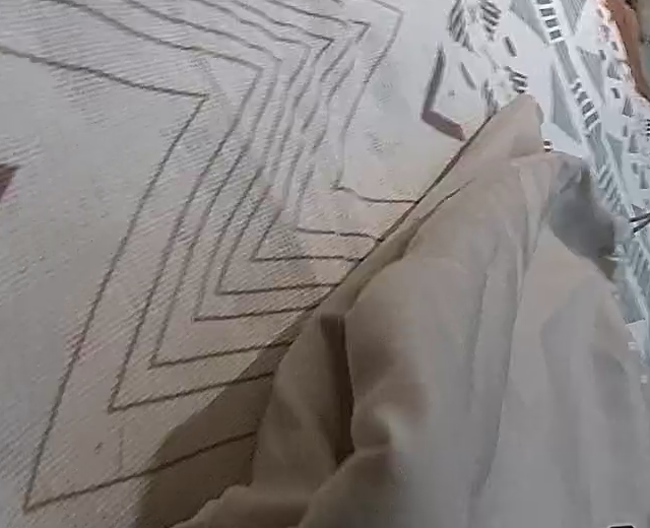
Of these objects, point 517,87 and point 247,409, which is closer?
point 247,409

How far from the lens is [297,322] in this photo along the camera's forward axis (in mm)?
141

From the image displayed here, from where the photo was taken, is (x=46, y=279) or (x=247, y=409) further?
(x=247, y=409)

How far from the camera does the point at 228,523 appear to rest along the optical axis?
9.6cm

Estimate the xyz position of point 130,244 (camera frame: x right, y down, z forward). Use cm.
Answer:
(-3.6, -0.4, 11.2)

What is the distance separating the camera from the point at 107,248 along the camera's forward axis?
107mm

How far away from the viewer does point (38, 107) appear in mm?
101

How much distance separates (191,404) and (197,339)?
0.01 m

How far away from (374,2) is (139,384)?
0.15 metres

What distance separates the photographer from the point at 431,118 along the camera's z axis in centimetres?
21.7

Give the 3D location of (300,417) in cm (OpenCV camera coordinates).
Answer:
(-0.5, 2.8, 11.2)

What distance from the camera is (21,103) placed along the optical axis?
3.84 inches

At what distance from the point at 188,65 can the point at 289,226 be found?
44 millimetres

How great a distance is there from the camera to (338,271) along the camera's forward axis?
15.8cm

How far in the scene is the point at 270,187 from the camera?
0.14 m

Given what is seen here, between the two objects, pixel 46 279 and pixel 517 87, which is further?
pixel 517 87

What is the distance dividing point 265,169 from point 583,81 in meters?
0.44
